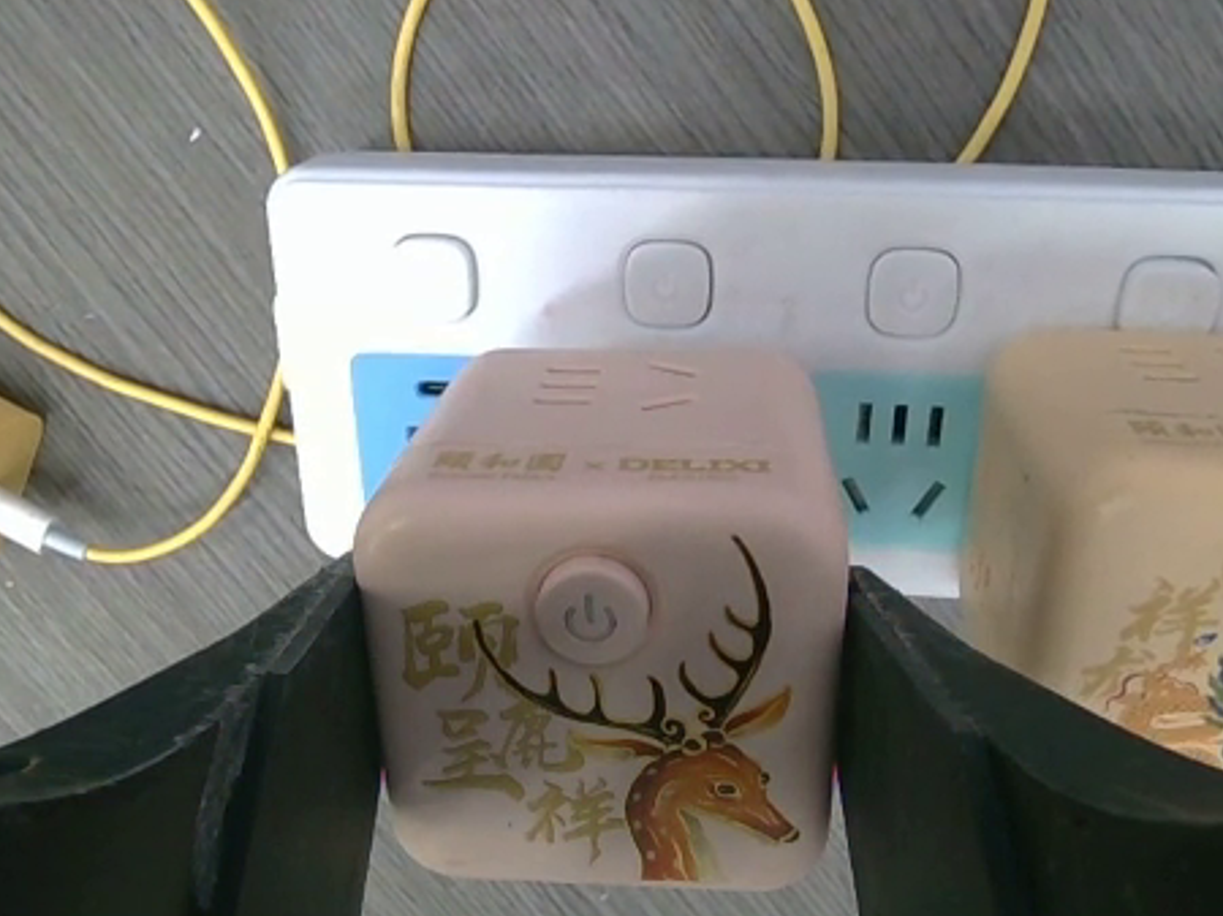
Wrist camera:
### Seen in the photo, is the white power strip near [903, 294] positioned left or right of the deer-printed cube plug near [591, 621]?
right

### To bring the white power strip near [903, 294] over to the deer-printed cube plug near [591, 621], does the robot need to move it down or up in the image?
down

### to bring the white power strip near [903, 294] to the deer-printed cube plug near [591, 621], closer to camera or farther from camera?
closer

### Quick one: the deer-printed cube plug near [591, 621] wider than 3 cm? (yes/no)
yes

